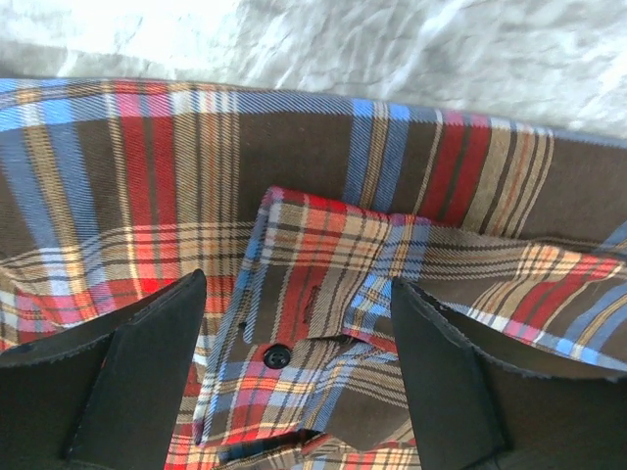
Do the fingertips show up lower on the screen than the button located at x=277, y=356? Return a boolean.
false
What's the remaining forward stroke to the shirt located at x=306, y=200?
0.018 metres
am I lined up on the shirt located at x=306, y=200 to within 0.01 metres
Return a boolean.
false
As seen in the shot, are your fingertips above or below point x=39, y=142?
below
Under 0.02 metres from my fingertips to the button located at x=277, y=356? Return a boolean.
false
